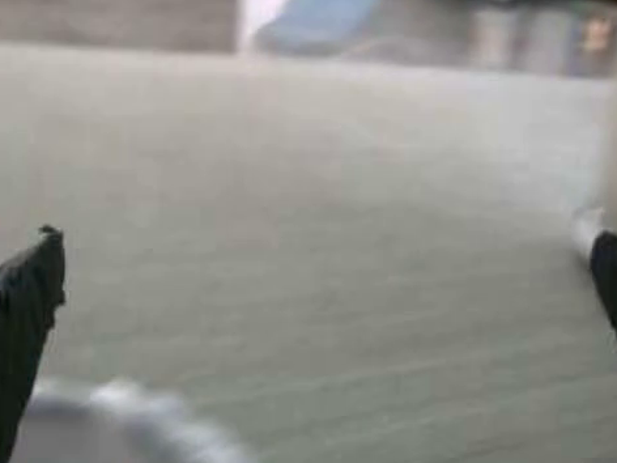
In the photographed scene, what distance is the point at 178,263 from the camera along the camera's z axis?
47.56 inches

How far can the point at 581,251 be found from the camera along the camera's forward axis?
1612 mm

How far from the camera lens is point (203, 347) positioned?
1.010m

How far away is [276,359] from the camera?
1.016 meters

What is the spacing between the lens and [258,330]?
1.076 metres

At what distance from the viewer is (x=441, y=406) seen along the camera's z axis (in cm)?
99.7

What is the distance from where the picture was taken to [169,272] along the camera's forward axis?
46.32 inches

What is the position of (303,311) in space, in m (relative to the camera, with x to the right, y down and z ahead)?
(-0.010, 0.109, 1.147)

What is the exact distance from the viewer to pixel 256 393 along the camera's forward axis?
940mm

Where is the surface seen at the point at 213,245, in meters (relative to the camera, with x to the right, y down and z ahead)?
(-0.195, 0.021, 1.289)

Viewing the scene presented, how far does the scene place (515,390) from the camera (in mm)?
1066

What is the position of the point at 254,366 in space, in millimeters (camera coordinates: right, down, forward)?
(-87, 159, 993)
